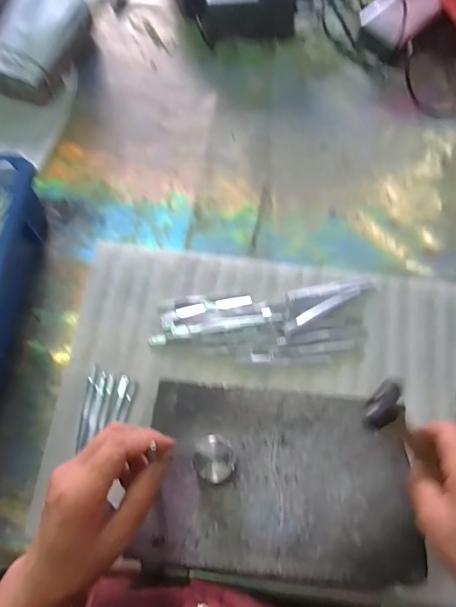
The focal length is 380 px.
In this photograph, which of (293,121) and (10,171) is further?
(293,121)

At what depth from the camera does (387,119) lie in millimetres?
538

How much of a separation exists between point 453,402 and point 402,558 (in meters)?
0.170

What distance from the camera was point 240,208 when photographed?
19.29 inches

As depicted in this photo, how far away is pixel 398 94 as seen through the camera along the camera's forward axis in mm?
551

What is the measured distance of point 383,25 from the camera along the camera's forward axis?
22.12 inches

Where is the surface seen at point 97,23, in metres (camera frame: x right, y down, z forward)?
(-0.200, -0.430, 0.621)

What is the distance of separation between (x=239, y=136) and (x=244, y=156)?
34 mm

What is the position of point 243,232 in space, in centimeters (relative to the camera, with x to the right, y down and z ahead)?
(2.0, -8.6, 47.6)

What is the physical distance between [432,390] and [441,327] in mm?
74

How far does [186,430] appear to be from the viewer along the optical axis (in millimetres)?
334

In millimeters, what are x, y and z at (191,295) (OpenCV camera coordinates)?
(-41, -9, 443)

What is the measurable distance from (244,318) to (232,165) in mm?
215

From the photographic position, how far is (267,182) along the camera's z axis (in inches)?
19.96

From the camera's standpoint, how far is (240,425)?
1.121ft

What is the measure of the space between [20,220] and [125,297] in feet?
0.428

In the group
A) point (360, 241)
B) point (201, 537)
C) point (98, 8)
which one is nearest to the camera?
point (201, 537)

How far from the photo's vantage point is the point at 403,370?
41.1cm

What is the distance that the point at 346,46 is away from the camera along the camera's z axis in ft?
1.911

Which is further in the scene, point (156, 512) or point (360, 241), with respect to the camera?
point (360, 241)

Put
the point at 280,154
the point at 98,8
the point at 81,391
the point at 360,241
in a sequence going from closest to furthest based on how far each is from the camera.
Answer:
the point at 81,391, the point at 360,241, the point at 280,154, the point at 98,8

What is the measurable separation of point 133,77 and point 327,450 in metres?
0.565

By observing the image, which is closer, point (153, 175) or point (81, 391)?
point (81, 391)
